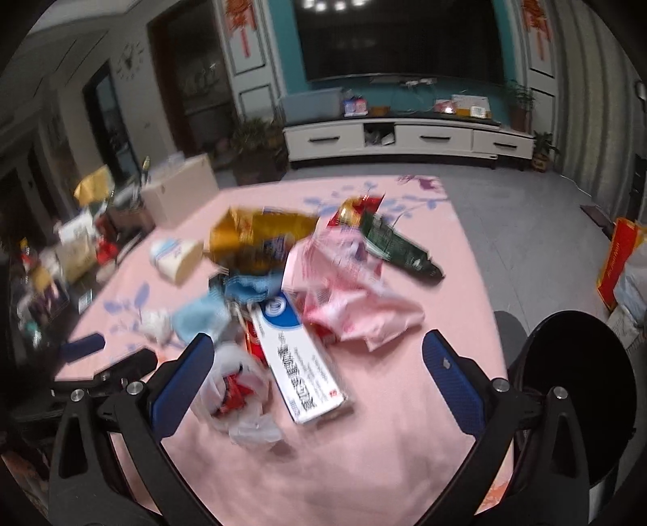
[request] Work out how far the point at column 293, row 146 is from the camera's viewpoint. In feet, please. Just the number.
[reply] 5.9
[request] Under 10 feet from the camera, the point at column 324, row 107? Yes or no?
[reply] Yes.
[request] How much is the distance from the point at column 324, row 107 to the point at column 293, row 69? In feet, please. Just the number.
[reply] 1.6
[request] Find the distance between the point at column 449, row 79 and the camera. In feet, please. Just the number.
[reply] 4.5
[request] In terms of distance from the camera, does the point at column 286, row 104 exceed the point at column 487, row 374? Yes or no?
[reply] Yes.
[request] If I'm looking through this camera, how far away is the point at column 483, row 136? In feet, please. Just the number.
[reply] 4.6
